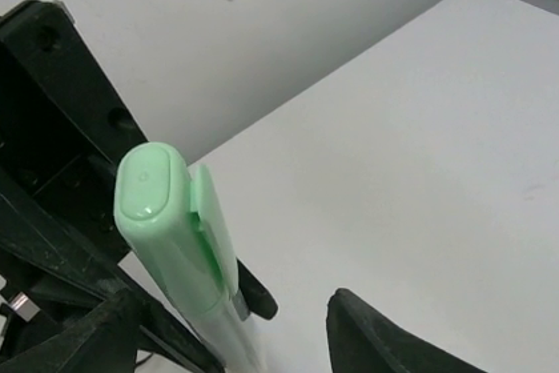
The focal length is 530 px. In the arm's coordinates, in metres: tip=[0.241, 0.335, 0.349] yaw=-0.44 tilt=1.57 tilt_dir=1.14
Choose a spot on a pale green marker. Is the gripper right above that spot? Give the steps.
Pale green marker: at (169, 216)
Where the gripper would land: (232, 301)
Offset right in the picture ~ 0.008 m (measured in the arm's xy plane; from this camera angle, the point appears left of the landing spot)
Offset up in the picture ~ -0.013 m (measured in the arm's xy plane; from this camera angle, the point appears above the landing spot)
Picture right, in the arm's axes = (cos(yaw), sin(yaw)) = (cos(-0.44), sin(-0.44)) = (0.905, -0.426)
Picture up, in the arm's axes = (-sin(yaw), cos(yaw)) = (0.426, 0.905)
Move = offset right * picture right + offset up * picture up = 0.008 * (0.905, -0.426) + (-0.013) * (0.426, 0.905) = (0.002, -0.015) m
Target = tip + move = (0.241, 0.335) + (0.002, -0.015) = (0.243, 0.320) m
Length of the move = sqrt(0.002**2 + (-0.015)**2) = 0.015 m
Lined up (within 0.02 m)? 0.015 < 0.02, so yes
